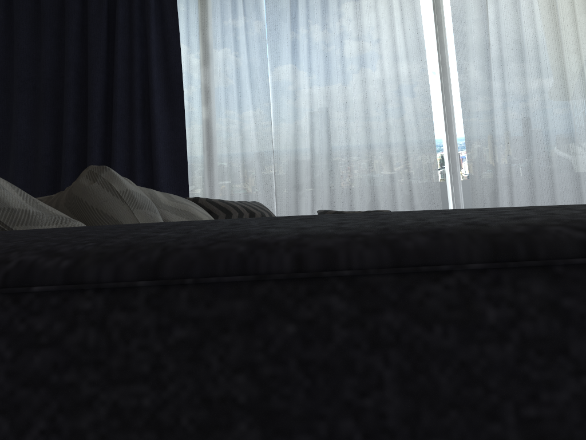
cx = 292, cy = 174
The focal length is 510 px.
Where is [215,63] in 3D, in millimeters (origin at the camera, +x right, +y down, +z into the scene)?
(-564, -806, 3678)

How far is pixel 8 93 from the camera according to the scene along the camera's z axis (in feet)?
12.2

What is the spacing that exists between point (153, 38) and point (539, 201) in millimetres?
2862

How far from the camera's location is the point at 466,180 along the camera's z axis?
3539mm

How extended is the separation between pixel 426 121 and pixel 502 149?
1.73 ft

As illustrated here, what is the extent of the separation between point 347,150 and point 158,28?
1638 millimetres

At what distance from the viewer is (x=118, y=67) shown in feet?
11.8

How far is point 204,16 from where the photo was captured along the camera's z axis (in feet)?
12.0

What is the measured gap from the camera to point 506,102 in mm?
3349

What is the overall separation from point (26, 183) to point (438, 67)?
3043mm

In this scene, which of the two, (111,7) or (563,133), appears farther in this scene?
(111,7)

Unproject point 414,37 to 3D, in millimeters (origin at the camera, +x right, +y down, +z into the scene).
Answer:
(847, -959, 3536)

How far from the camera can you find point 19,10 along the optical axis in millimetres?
3735

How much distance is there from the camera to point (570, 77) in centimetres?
338

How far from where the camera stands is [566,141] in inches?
129

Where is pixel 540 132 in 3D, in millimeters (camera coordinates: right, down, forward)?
(1629, -278, 3327)

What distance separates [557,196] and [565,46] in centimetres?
103

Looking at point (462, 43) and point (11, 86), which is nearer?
point (462, 43)

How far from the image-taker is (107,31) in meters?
3.69

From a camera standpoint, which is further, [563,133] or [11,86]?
[11,86]

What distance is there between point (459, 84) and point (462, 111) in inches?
7.4
